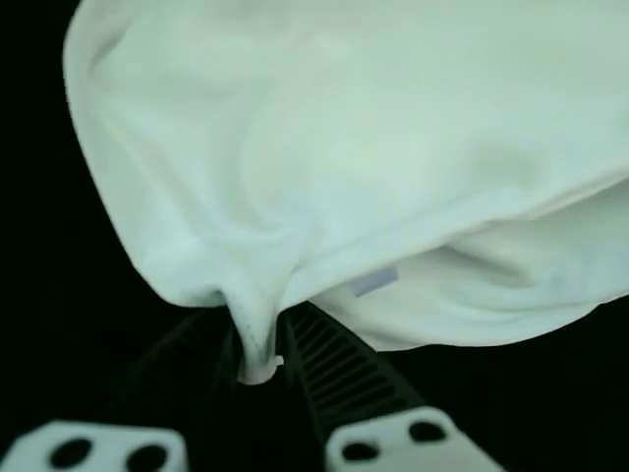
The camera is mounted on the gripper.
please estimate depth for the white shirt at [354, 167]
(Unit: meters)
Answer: Around 0.153 meters.
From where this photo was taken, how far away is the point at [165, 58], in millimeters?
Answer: Around 148 millimeters.
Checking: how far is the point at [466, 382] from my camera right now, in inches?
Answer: Around 7.8 inches.
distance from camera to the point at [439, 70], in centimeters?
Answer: Around 15.8 centimeters.
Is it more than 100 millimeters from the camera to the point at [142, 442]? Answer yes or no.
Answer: No.
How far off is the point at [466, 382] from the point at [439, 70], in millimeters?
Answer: Around 132 millimeters.
